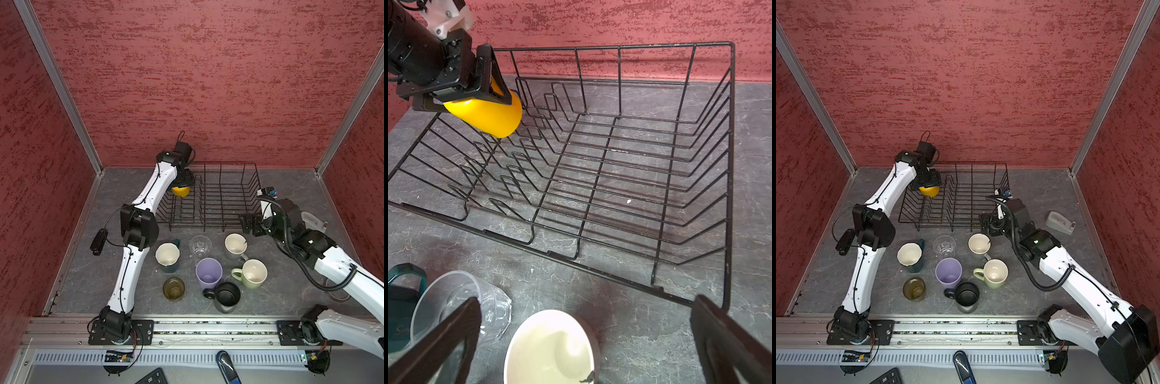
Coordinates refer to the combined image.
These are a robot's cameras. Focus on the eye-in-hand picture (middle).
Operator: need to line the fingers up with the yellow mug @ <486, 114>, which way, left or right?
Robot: It's left for the yellow mug @ <486, 114>.
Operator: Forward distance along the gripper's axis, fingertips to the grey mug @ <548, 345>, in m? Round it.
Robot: 0.09 m forward.
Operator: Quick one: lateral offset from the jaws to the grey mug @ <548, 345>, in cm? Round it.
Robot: Just about 4 cm left.
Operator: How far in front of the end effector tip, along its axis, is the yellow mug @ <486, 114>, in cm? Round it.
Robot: Something like 28 cm.
